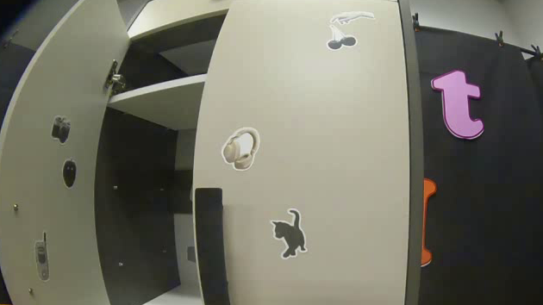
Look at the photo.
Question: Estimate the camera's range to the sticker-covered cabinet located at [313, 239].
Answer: Somewhere near 28.0 centimeters.

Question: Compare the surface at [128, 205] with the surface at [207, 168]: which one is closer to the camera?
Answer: The surface at [207, 168], by the look of it.

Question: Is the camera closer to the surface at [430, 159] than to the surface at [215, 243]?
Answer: nope

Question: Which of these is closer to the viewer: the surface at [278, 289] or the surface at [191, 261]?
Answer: It looks like the surface at [278, 289] is nearer.

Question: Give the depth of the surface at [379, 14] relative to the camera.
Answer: 33.4 centimeters from the camera.

